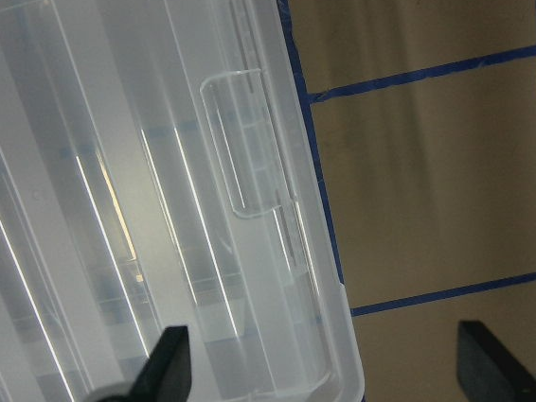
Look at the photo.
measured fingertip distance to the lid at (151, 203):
228 mm
